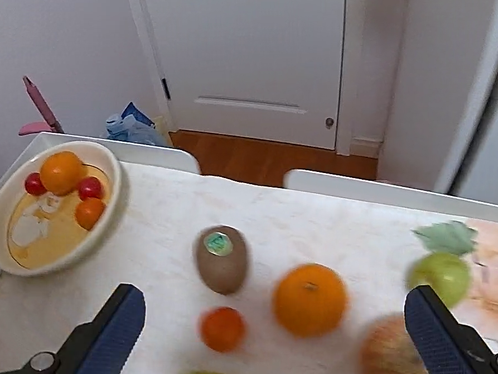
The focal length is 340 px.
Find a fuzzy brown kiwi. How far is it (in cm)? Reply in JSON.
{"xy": [222, 260], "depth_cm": 28.0}
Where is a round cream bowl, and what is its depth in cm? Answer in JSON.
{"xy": [103, 228], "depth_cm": 31.2}
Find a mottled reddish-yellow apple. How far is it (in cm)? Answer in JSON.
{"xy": [391, 365], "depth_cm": 19.3}
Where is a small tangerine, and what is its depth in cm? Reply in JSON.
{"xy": [222, 329], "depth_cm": 24.6}
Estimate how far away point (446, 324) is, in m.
0.082
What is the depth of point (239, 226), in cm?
34.0
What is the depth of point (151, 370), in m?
0.250
